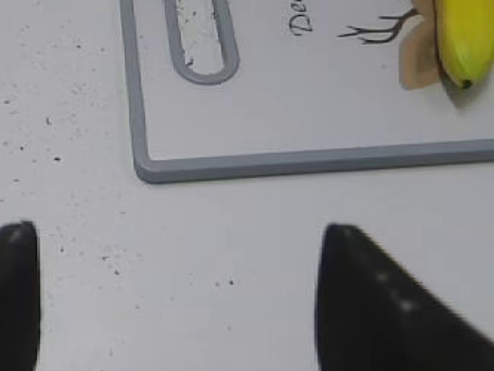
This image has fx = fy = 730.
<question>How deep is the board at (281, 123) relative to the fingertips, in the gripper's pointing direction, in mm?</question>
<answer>approximately 273 mm</answer>
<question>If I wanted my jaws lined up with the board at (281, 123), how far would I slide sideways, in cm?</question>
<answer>right by 6.1 cm</answer>
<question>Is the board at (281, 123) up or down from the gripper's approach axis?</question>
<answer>down</answer>
